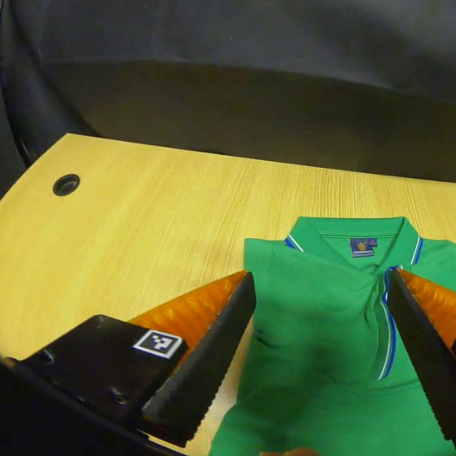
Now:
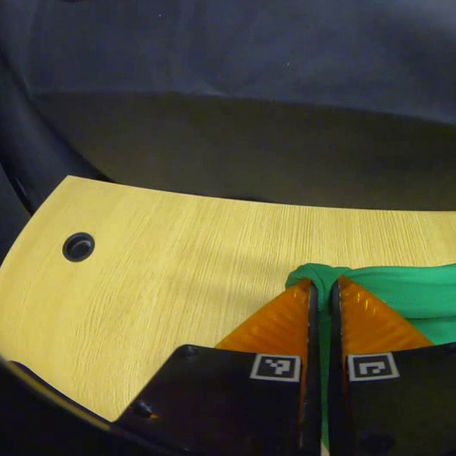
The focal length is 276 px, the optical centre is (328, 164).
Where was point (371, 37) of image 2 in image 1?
[292, 15]
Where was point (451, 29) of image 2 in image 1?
[357, 5]
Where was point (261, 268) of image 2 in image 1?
[205, 205]
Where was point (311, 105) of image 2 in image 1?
[251, 68]
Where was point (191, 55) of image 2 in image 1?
[168, 32]
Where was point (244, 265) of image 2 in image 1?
[192, 200]
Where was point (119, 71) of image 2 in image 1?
[118, 43]
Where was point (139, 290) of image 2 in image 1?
[106, 215]
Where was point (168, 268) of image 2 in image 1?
[133, 200]
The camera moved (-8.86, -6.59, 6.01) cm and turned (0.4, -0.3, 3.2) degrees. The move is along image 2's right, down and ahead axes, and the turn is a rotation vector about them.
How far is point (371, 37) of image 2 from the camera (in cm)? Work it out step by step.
In image 1: (292, 15)
Lens distortion: too large to triangulate
Depth: about 21.4 cm
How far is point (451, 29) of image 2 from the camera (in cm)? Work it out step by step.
In image 1: (357, 5)
Lens distortion: too large to triangulate
Depth: about 20.5 cm
